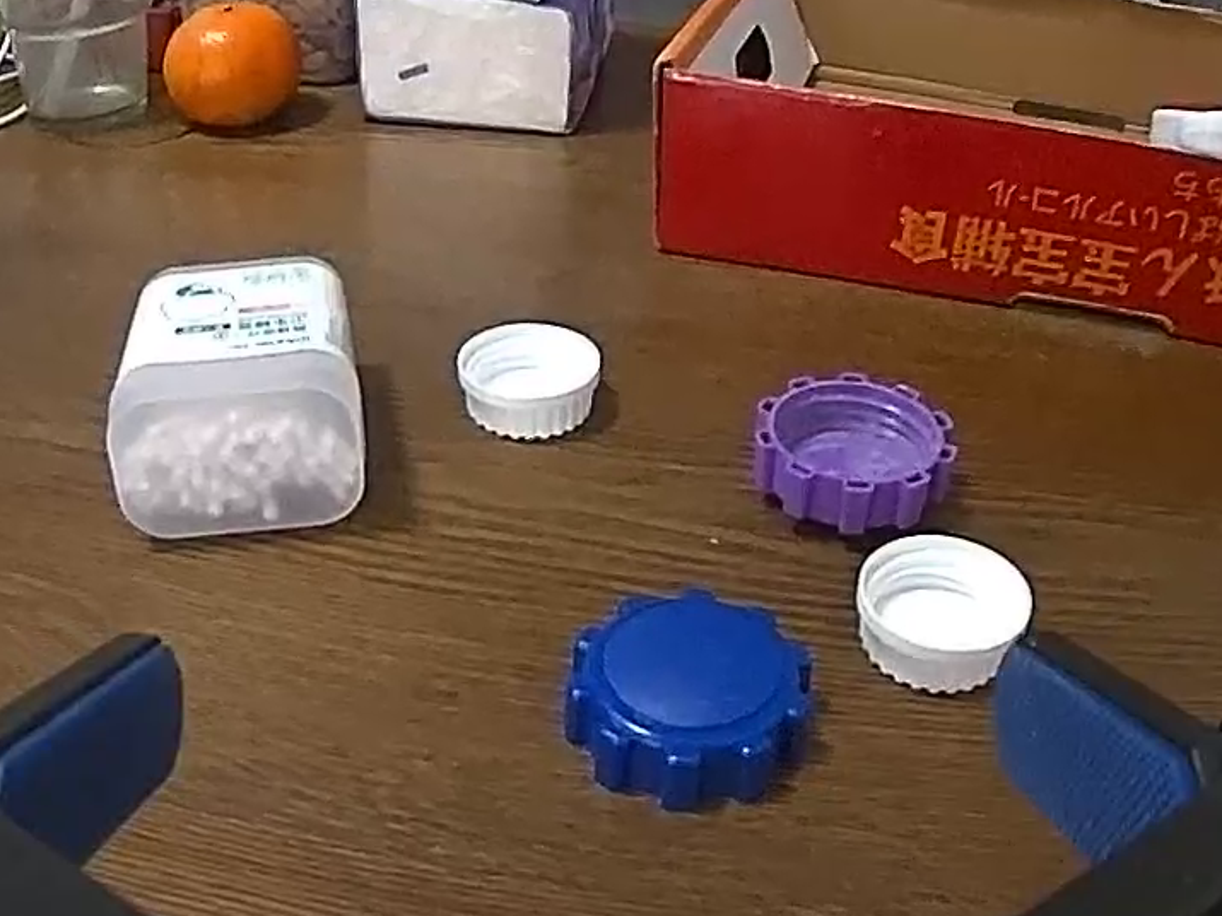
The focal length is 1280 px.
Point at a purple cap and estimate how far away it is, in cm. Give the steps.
Position in the image: (850, 453)
Edges: (755, 428), (951, 480)
Span in pixels = √((951 - 755)² + (480 - 428)²) = 203 px
Actual span ≈ 5.4 cm
Depth = focal length × actual span / span in pixels = 1280 × 5.4 / 203 = 34.0 cm
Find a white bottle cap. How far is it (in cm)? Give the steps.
Position in the image: (527, 383)
Edges: (460, 382), (599, 382)
Span in pixels = 599 - 460 = 139 px
Actual span ≈ 4.0 cm
Depth = focal length × actual span / span in pixels = 1280 × 4.0 / 139 = 36.8 cm
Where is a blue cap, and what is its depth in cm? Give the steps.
Position in the image: (687, 706)
Edges: (564, 699), (810, 699)
Span in pixels = 810 - 564 = 246 px
Actual span ≈ 5.2 cm
Depth = focal length × actual span / span in pixels = 1280 × 5.2 / 246 = 27.1 cm
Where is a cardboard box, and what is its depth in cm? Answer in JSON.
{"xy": [916, 129], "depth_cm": 41.4}
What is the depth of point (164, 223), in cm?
48.9
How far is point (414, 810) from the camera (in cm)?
24.9
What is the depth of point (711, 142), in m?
0.441
